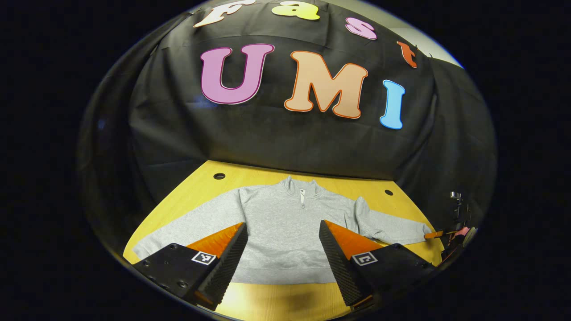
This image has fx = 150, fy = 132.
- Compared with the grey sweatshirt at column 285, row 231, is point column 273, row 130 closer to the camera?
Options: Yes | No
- No
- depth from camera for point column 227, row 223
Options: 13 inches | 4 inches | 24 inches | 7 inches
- 13 inches
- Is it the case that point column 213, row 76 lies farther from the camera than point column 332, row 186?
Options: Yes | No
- No
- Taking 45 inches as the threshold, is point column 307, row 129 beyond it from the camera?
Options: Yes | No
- No
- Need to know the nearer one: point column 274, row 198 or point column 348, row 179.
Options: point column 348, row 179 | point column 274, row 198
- point column 274, row 198
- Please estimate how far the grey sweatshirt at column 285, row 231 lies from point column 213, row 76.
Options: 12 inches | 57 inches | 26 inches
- 26 inches
